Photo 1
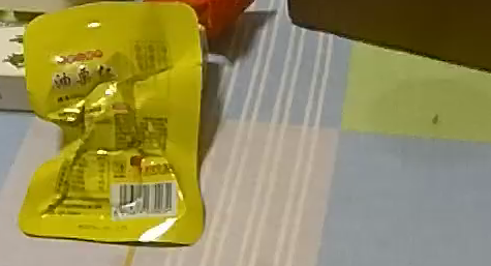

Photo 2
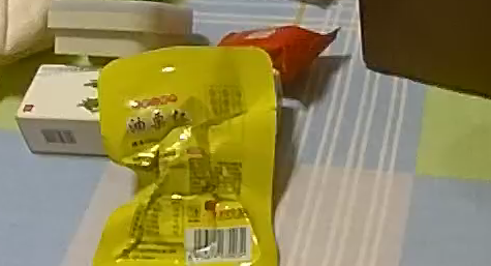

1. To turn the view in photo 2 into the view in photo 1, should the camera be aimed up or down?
down
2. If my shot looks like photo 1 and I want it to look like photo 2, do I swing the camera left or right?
left
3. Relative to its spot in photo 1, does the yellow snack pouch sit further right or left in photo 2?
right
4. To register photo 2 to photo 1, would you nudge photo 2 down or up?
up
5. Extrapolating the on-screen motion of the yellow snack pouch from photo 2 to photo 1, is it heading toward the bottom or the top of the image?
the top
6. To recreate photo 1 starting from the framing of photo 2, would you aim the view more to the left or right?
right
